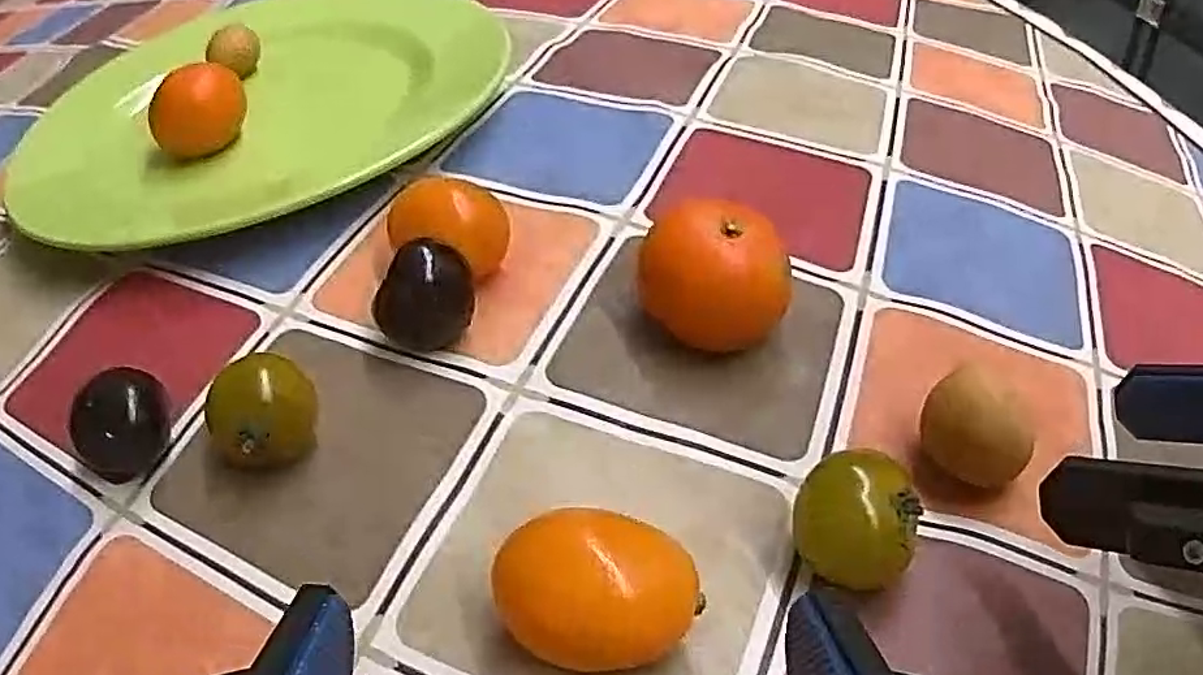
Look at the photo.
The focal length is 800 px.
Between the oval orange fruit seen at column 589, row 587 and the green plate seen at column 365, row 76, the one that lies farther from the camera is the green plate.
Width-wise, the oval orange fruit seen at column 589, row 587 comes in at 0.037 m.
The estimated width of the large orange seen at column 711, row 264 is 0.038 m.
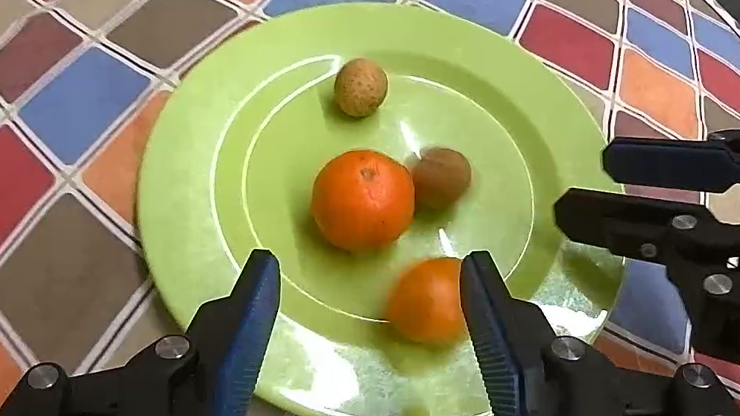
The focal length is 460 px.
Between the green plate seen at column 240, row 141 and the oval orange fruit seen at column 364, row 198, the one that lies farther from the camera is the green plate.
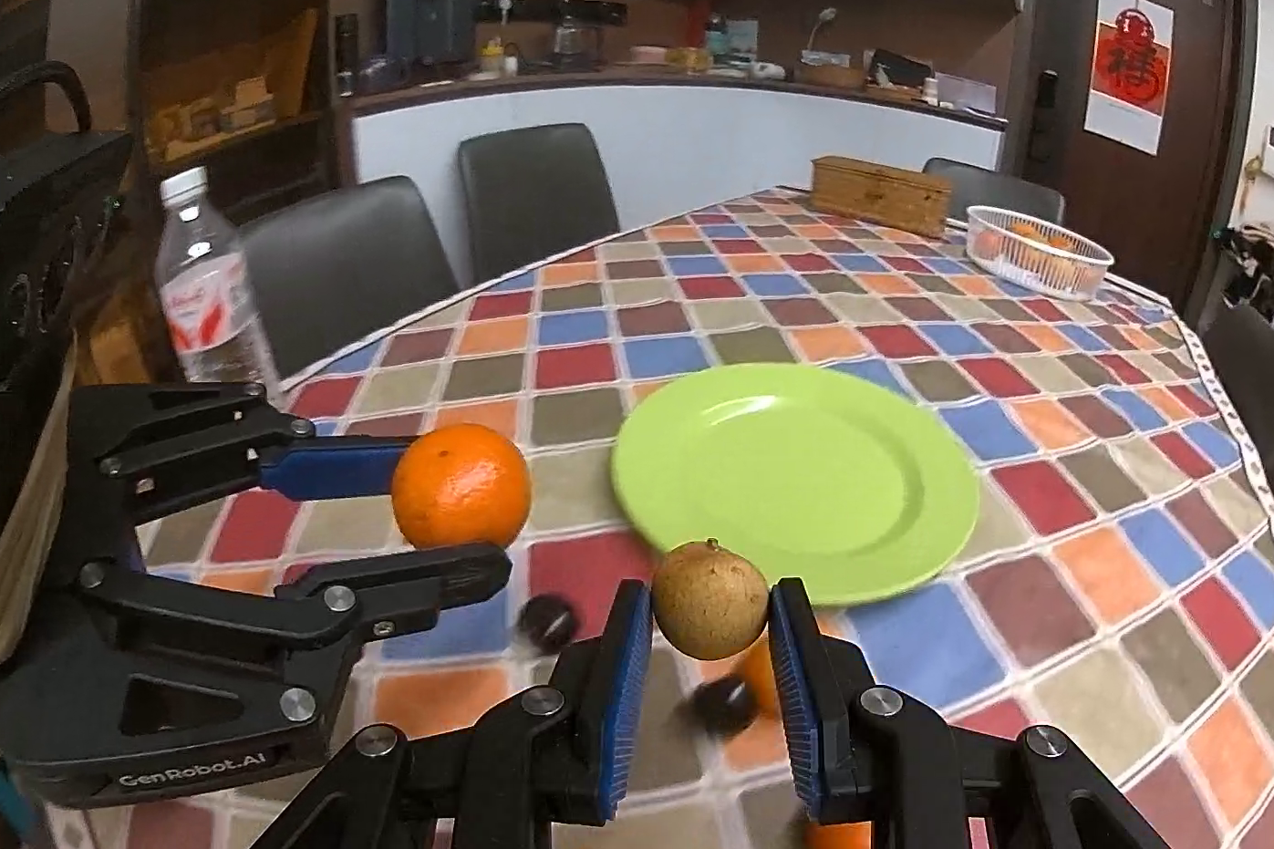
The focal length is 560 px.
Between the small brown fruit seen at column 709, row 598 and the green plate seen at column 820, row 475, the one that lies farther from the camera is the green plate.
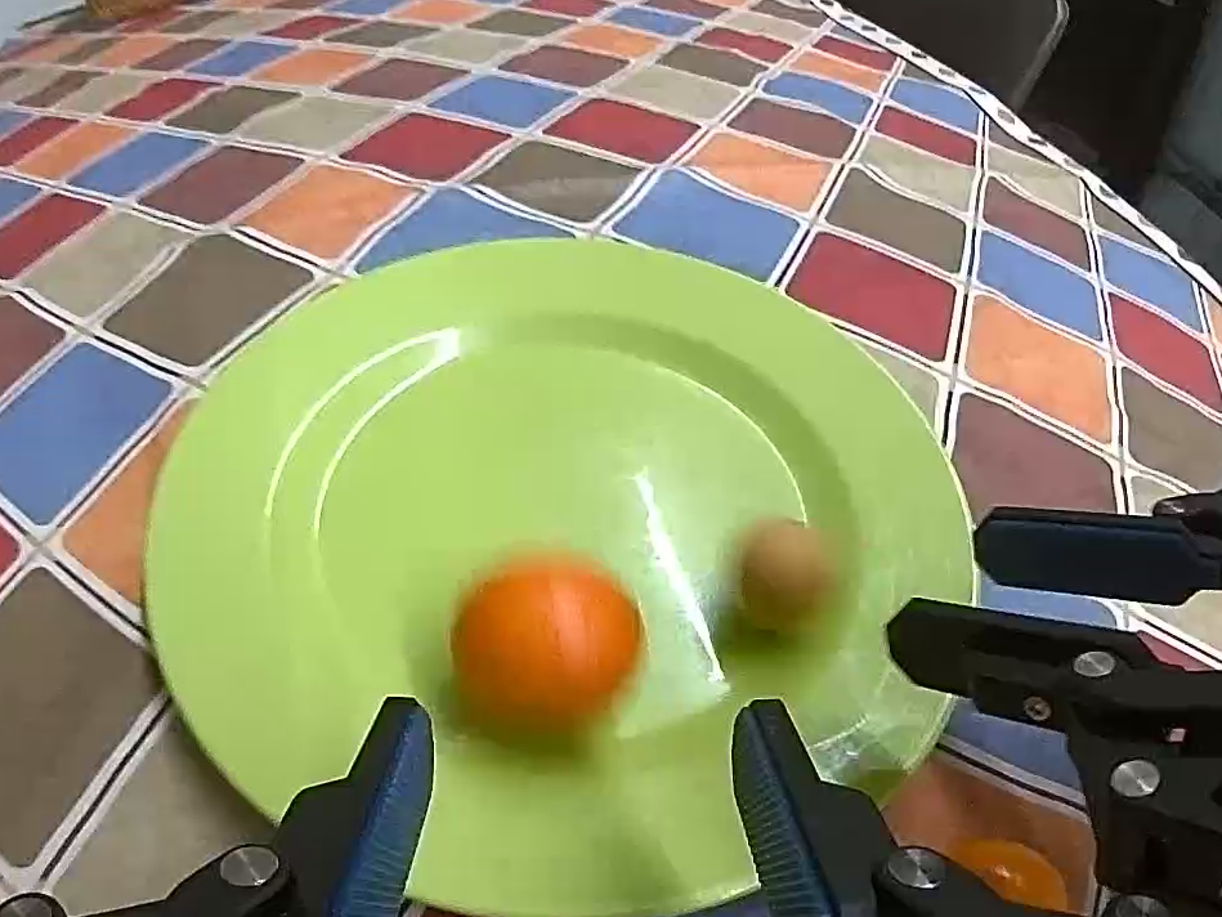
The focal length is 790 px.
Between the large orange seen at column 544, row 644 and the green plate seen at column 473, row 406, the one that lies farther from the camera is the green plate.
